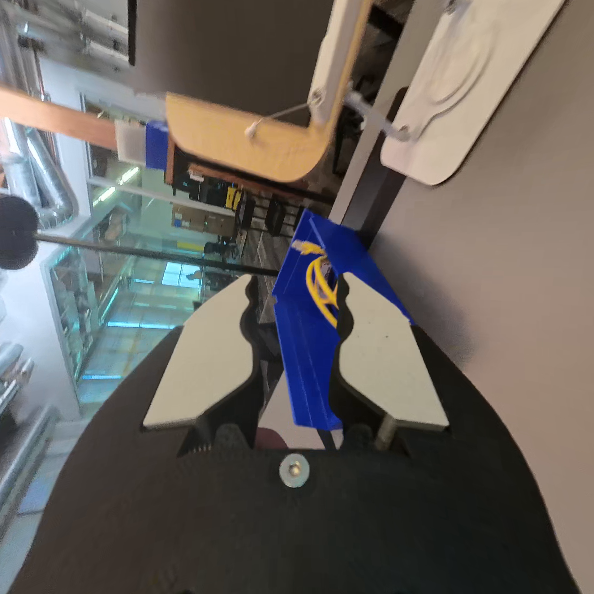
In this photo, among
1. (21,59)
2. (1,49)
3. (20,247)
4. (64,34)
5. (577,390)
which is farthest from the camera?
(64,34)

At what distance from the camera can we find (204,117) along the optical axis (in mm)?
302

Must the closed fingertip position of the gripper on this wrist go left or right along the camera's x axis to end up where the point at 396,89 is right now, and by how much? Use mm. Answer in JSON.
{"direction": "right", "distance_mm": 159}

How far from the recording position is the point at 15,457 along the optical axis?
122.69 inches

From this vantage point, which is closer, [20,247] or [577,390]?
[577,390]

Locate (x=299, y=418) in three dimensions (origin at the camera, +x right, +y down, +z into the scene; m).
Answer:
(0.004, 0.184, 0.378)

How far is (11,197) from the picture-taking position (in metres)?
1.283

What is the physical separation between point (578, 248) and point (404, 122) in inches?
11.35

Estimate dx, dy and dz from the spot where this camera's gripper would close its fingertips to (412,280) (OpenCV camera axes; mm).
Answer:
(152, -11, 185)

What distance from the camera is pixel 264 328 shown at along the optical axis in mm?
1522

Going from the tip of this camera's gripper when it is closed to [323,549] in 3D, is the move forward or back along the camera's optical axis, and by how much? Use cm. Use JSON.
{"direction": "back", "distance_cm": 10.3}

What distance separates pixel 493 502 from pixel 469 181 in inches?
12.43

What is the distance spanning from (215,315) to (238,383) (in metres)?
0.034

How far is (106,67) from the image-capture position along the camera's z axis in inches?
120.53

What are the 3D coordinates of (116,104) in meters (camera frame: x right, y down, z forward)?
(-2.080, -2.216, 2.872)

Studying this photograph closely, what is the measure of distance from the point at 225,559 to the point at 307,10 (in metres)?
0.349

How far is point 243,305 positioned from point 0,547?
18.035 ft

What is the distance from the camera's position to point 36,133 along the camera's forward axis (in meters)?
2.499

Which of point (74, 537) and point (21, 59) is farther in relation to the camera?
point (21, 59)

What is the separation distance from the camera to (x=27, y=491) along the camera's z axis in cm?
343.9

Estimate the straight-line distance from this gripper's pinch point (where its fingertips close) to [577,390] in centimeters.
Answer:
22.0

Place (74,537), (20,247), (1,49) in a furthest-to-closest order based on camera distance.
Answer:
(1,49) > (20,247) > (74,537)

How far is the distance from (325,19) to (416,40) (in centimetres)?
25.4

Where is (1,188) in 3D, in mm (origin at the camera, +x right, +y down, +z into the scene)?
(-3059, -1122, 2579)

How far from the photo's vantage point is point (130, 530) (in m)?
0.041

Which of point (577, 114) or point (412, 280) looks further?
point (412, 280)

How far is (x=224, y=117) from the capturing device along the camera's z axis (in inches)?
11.42
